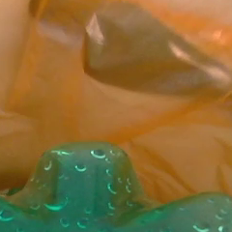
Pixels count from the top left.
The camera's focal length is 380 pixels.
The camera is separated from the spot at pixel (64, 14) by 11.3 cm.
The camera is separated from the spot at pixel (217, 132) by 13.8 cm.
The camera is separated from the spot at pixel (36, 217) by 6.7 cm.
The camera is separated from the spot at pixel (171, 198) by 19.0 cm.
